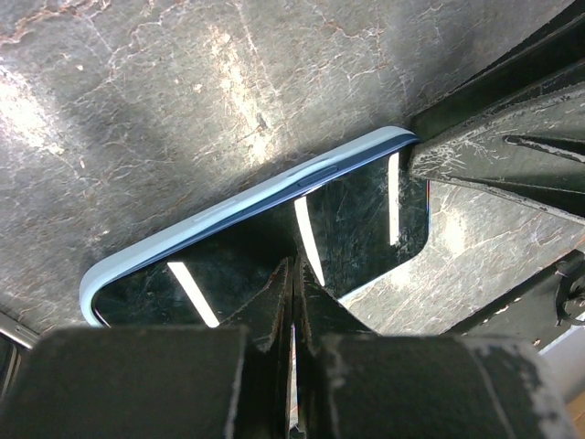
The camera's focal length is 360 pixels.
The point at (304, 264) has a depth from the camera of 13.4 cm.
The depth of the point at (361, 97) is 14.7 cm.
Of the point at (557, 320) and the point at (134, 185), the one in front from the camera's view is the point at (134, 185).
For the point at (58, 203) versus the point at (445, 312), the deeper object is the point at (445, 312).
